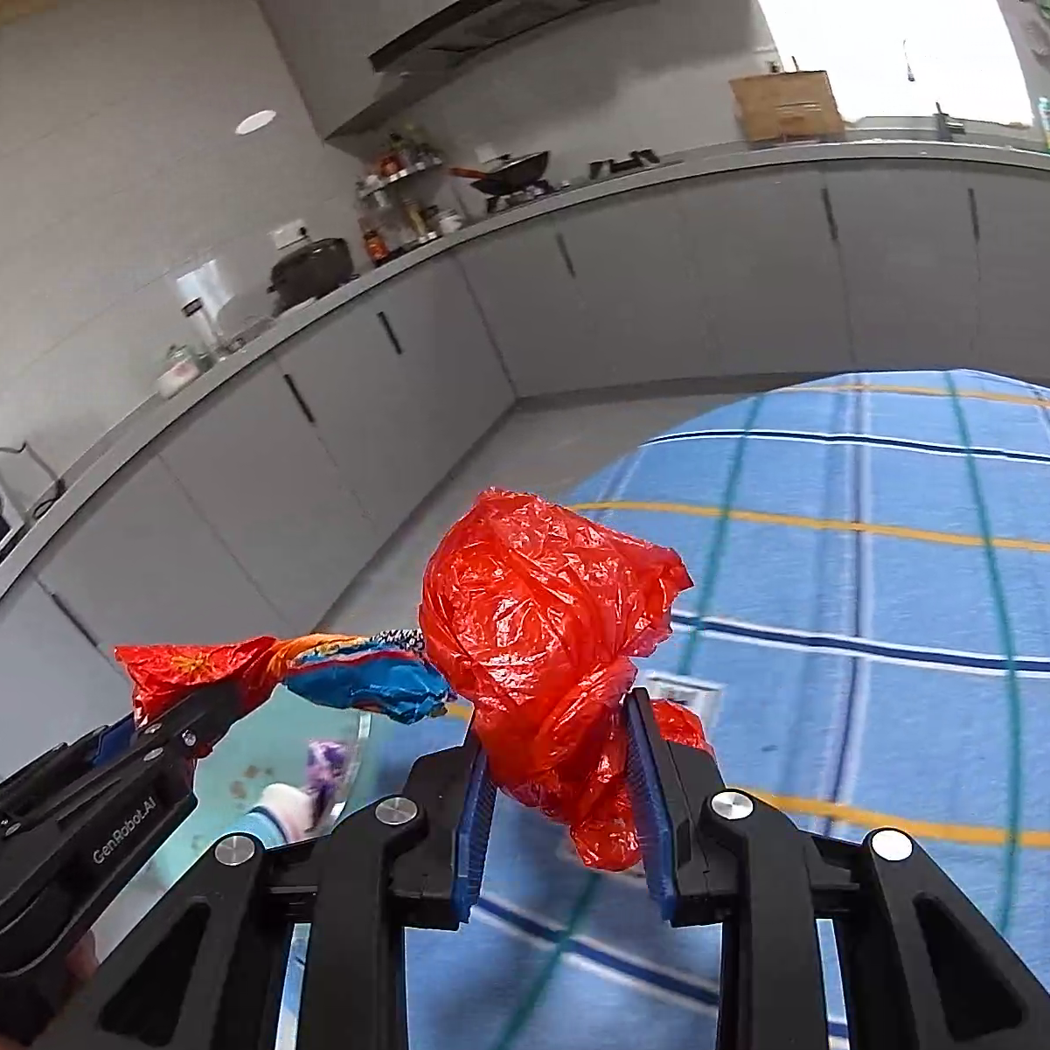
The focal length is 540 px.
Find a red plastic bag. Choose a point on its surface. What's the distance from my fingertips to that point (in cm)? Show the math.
Where the fingertips would meet: pixel (558, 723), depth ≈ 12.9 cm
Red plastic bag: pixel (540, 601), depth ≈ 10.2 cm
Forward = object depth - fingertip depth = 10.2 - 12.9 = -2.7 cm
Right of the fingertips ≈ -0.4 cm
Down from the fingertips ≈ -3.1 cm
Total distance = √(forward² + right² + down²) = √((-2.7)² + (-0.4)² + (-3.1)²) = 4.1 cm
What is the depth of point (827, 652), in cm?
21.6
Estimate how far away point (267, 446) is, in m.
1.17
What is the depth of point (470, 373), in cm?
179.3
